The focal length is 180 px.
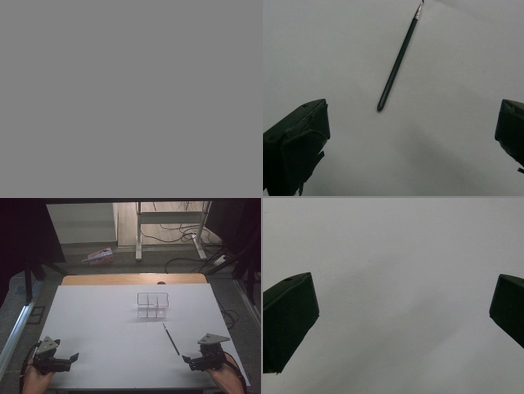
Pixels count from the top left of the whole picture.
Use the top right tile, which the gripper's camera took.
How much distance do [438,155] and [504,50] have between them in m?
0.13

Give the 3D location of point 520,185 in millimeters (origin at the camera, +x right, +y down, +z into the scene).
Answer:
(97, 66, 134)

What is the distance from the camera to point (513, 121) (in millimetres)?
78

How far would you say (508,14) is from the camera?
20.7cm

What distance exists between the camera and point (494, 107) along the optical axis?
159 millimetres

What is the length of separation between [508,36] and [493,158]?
0.14 m

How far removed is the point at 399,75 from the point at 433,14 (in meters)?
0.09

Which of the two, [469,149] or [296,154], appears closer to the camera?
[296,154]

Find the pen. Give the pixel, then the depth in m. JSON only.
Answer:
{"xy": [398, 60], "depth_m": 0.180}

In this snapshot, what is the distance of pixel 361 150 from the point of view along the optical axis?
14.6cm

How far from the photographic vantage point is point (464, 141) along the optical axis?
14.7cm

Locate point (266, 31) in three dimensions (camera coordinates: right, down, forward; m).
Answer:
(-0.146, -0.076, 0.202)

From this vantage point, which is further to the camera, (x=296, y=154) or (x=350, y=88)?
(x=350, y=88)

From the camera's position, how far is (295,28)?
0.20m

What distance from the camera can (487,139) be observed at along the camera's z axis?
14.8 centimetres

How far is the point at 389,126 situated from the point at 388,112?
13 mm

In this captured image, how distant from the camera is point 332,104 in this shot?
163mm

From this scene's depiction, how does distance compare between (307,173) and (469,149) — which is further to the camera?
(469,149)
